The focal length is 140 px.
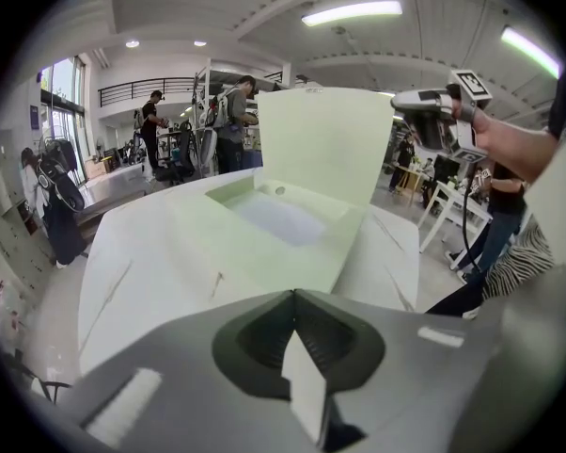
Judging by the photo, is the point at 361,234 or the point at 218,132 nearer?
the point at 361,234

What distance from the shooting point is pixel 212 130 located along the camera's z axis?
135.8 centimetres

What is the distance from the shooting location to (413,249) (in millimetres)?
247

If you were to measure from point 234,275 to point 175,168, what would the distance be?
2168 millimetres

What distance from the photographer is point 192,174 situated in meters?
1.96

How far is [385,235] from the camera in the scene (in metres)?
0.28

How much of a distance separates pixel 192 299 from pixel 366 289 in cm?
23.8

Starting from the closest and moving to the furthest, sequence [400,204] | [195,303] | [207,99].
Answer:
[195,303], [207,99], [400,204]

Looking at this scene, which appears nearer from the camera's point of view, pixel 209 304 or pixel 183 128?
pixel 209 304

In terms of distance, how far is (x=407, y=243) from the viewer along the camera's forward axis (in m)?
0.26

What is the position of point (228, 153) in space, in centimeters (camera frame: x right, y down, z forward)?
(-65.4, -86.6, 153.9)

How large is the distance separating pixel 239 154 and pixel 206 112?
85.0 cm

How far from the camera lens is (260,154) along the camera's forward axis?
5.432 feet

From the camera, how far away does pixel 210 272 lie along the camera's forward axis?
193 mm

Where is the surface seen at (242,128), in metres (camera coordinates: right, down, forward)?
(-0.484, -1.133, 1.424)

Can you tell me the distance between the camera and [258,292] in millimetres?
175

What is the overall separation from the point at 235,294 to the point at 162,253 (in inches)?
6.30
